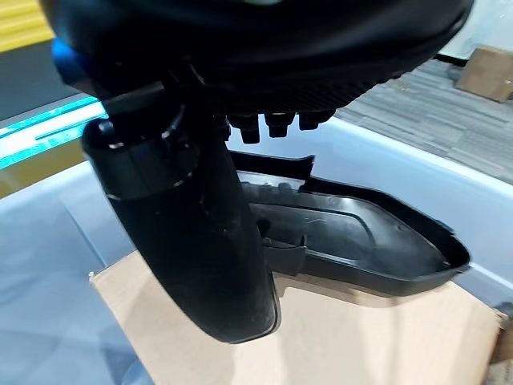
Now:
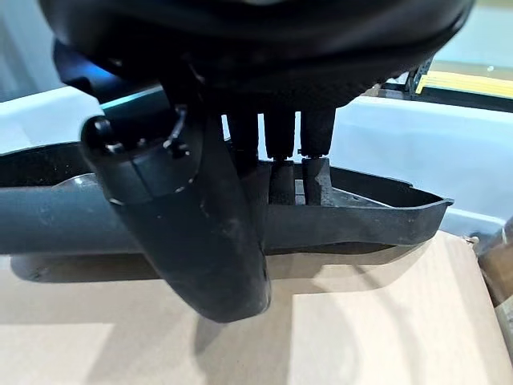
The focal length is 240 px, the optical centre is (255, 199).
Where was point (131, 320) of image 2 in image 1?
hidden
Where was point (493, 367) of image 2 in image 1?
out of view
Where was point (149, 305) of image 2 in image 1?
hidden
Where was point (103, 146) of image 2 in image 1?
on the gripper
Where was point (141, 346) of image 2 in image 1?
hidden
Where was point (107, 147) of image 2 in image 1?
on the gripper
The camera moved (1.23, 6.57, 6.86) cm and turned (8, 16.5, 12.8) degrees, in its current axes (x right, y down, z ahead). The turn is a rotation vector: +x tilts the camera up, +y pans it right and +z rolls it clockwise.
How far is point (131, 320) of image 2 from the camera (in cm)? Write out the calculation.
Same point in image 1: hidden, so can't triangulate
Estimated depth: about 12.8 cm
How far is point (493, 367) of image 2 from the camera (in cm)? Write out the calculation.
Same point in image 1: out of view, so can't triangulate
Estimated depth: about 10.8 cm
